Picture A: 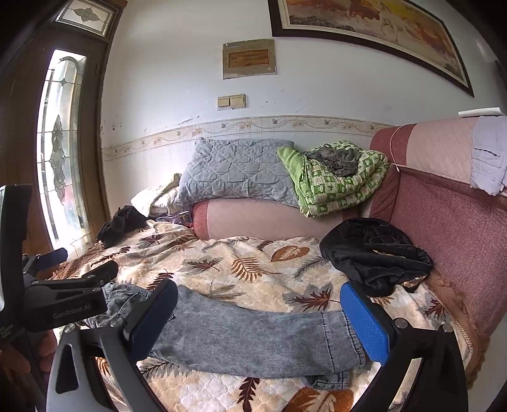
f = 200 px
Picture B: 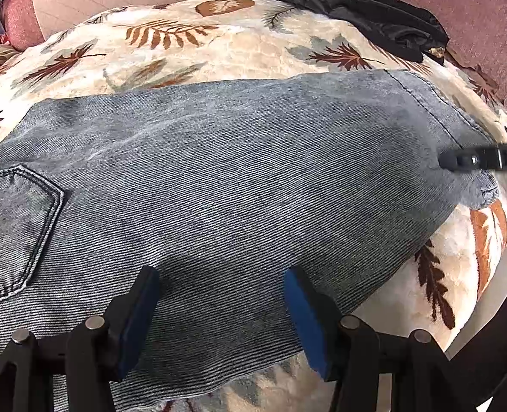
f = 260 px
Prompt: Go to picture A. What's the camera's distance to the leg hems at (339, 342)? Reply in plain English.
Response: I'd say 30.1 cm.

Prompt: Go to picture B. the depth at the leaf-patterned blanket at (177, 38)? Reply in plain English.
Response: Roughly 28.2 cm from the viewpoint.

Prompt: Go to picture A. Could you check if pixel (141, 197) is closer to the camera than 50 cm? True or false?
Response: False

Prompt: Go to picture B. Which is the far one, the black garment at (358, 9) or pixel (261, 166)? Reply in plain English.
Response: That's the black garment at (358, 9).

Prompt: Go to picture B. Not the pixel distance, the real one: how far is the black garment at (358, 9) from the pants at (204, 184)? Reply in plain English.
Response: approx 48.5 cm

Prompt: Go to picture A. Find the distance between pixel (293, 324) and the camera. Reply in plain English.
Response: About 36.3 cm.

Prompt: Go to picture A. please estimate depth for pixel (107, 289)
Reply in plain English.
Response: Somewhere near 40.5 cm.

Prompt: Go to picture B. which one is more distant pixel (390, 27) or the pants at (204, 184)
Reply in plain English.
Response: Pixel (390, 27) is the farther one.

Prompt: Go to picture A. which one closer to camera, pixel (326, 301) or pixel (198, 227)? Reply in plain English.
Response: Pixel (326, 301) is closer.

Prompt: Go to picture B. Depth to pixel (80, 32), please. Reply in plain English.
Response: I'd say 31.5 cm.

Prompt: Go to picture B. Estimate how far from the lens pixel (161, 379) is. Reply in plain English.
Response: Pixel (161, 379) sits about 8.6 cm away.

